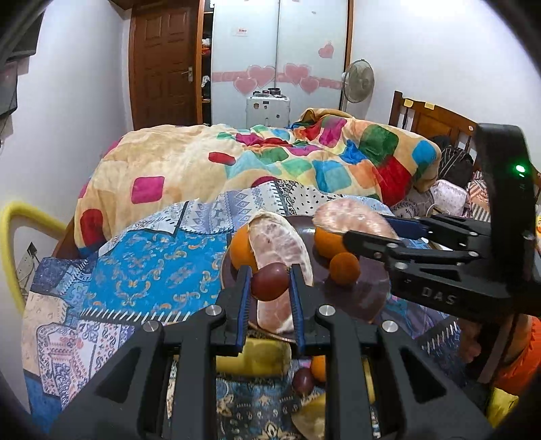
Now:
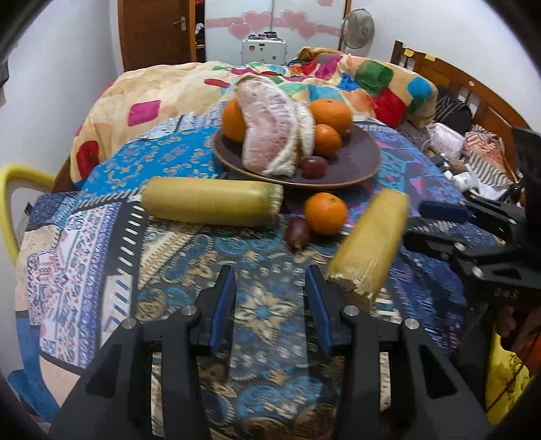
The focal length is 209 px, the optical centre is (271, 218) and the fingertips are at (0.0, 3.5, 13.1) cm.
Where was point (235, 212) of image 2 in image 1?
[253, 371]
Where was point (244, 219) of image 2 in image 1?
[259, 375]
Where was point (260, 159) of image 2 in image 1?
[274, 319]
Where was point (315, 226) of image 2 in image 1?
[319, 376]
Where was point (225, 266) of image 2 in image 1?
[242, 408]
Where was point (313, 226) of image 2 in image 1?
[317, 376]
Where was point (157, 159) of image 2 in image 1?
[165, 279]
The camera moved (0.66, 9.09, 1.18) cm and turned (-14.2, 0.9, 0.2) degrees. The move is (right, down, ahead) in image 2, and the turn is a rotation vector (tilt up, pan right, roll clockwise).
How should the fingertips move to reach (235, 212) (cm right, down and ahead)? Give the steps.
Same point in image 1: (253, 371)
Lens distortion: too large to triangulate
Depth ≈ 14.6 cm
Right of the camera = (x − centre x) × depth / focal length = (235 − 271) × 14.6 / 209 = -2.5 cm
Down from the camera = (y − centre y) × depth / focal length = (212 − 218) × 14.6 / 209 = -0.4 cm
Offset = (right, down, depth) − fingertips = (-2.5, -0.4, 14.6) − (0.0, 3.5, 13.1) = (-2.5, -3.9, 1.5) cm
Would closing now pinch that exact spot? no
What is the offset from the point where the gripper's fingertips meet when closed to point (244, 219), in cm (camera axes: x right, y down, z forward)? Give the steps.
Same point in image 1: (259, 375)
Lens distortion: too large to triangulate
Depth ≈ 14.8 cm
Right of the camera = (x − centre x) × depth / focal length = (244 − 271) × 14.8 / 209 = -1.9 cm
Down from the camera = (y − centre y) × depth / focal length = (219 − 218) × 14.8 / 209 = 0.1 cm
Offset = (right, down, depth) − fingertips = (-1.9, 0.1, 14.8) − (0.0, 3.5, 13.1) = (-1.9, -3.4, 1.7) cm
Would closing now pinch that exact spot? no
